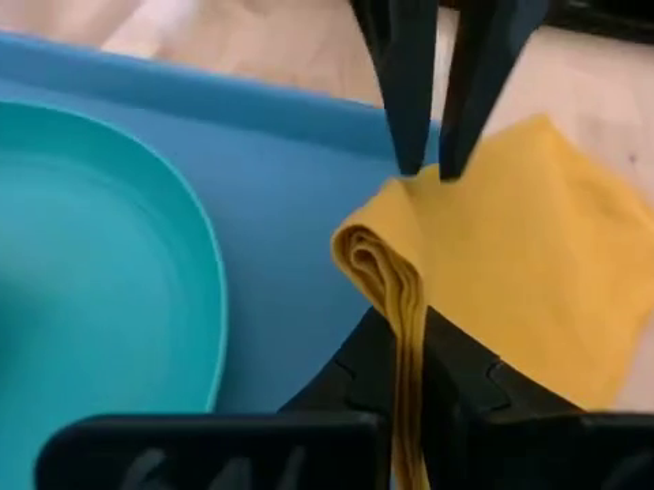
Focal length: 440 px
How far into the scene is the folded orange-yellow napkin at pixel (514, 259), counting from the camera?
199 mm
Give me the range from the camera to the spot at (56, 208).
215 mm
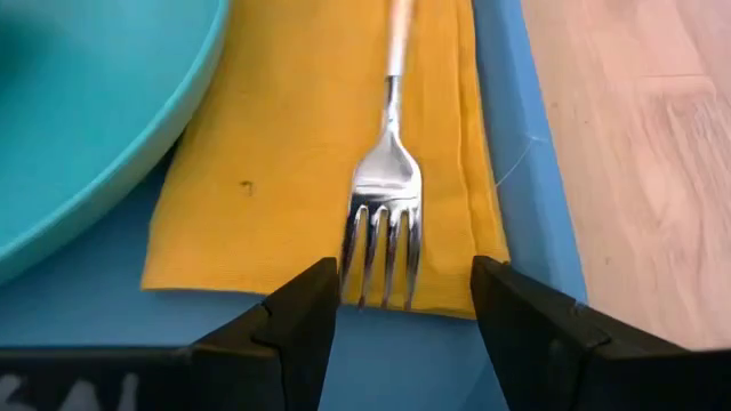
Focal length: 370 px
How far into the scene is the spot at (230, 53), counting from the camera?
159 mm
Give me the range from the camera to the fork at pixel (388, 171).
130 mm
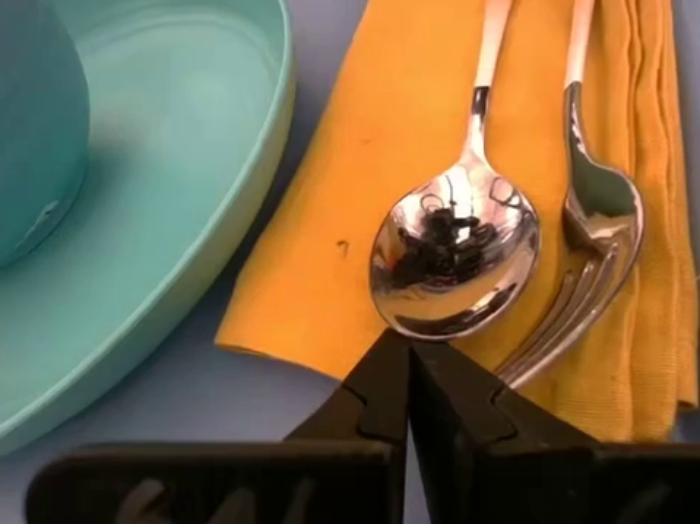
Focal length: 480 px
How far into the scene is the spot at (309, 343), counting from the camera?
128 mm
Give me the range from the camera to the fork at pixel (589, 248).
115 mm
